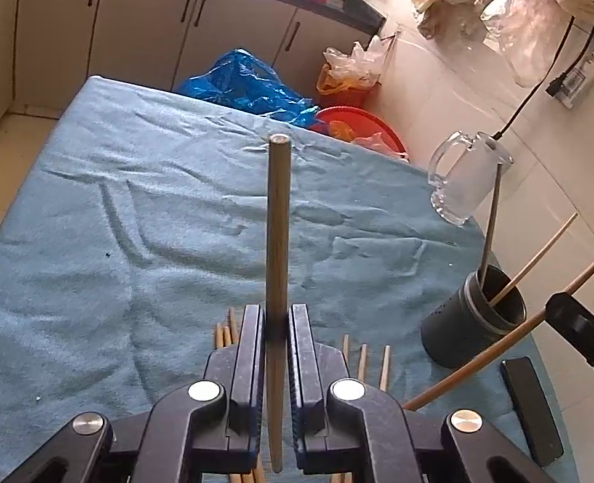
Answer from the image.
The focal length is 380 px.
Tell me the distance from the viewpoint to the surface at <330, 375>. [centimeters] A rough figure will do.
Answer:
About 9 cm
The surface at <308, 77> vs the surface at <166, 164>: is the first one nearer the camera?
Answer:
No
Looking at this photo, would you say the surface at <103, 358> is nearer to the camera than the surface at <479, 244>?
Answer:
Yes
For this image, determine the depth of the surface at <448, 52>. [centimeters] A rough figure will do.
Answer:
About 94 cm
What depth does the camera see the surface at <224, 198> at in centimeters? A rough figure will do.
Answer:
About 42 cm
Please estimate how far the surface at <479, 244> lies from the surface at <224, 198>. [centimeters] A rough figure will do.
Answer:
About 45 cm
